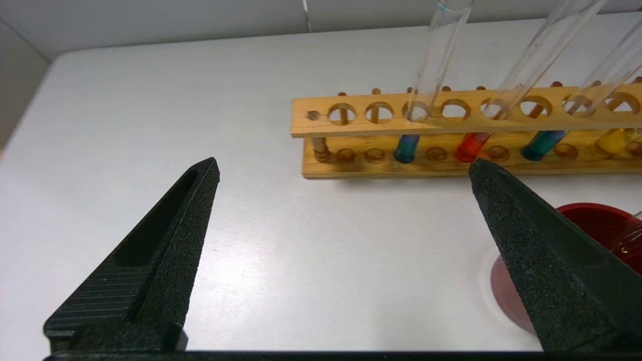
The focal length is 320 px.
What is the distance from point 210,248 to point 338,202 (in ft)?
0.447

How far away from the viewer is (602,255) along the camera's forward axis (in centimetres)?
7.5

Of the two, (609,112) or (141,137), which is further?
(141,137)

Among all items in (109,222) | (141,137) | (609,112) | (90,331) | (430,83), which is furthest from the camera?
(141,137)

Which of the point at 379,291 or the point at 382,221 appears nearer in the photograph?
the point at 379,291

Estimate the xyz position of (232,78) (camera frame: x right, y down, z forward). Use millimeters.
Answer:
(-113, -132, 428)

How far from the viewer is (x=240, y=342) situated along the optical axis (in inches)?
11.05

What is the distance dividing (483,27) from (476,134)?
21.8 centimetres

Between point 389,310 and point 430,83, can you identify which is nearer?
point 430,83

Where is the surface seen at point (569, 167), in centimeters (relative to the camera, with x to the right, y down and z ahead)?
(23.7, -1.0, 30.2)

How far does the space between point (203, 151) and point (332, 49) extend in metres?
0.214

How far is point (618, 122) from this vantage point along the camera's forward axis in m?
0.236

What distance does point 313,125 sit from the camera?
26.5 centimetres

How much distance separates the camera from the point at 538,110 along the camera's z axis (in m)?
0.256

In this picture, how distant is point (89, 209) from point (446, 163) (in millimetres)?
391

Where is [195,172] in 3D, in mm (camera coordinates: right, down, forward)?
(-41, -2, 107)

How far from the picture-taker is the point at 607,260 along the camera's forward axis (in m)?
0.074

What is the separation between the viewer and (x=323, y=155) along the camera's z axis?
32.5cm

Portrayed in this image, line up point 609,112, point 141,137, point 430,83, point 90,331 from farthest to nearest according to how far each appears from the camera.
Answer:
point 141,137, point 609,112, point 430,83, point 90,331

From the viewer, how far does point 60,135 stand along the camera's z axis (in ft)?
1.388

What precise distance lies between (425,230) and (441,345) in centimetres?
9.7

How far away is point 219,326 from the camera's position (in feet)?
0.949

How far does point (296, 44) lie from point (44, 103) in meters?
0.368
